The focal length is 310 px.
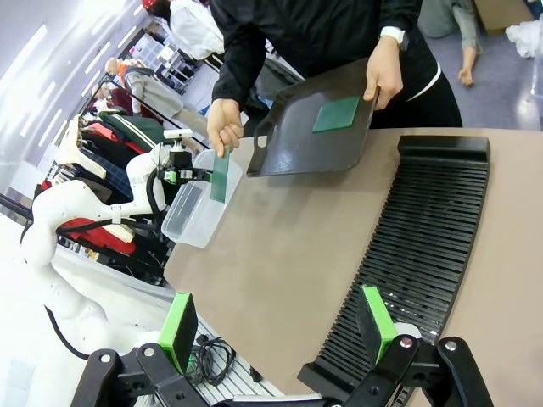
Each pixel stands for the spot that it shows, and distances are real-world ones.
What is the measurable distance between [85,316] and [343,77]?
3.316 feet

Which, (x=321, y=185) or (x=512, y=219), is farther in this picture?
(x=321, y=185)

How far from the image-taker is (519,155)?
1.258ft

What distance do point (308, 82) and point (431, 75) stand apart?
1.076ft

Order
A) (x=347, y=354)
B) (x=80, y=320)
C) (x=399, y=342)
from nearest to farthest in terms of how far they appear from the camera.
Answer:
(x=399, y=342) → (x=347, y=354) → (x=80, y=320)

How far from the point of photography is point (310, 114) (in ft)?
2.417

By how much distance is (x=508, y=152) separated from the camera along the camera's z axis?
15.78 inches

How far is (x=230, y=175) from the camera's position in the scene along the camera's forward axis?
96.1 cm

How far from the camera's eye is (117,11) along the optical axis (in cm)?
453.7

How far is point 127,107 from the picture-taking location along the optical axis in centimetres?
319.2

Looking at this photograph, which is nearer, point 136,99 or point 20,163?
point 136,99

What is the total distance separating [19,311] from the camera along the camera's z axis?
134.9cm

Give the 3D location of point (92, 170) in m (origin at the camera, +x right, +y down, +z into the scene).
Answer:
(-1.187, -0.257, 1.771)

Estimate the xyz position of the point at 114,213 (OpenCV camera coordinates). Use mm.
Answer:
(-454, 10, 807)

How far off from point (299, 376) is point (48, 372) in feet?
6.028

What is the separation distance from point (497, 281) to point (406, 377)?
14.81 inches

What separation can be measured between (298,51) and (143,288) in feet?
7.287

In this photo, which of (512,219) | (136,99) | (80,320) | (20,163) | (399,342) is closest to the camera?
(399,342)

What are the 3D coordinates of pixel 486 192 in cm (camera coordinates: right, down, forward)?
(34.8, -2.9, 41.1)

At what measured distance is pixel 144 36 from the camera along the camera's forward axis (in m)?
6.586

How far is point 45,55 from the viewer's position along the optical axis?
3.060 m

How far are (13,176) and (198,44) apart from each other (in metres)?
5.503

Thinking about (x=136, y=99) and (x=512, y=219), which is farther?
(x=136, y=99)
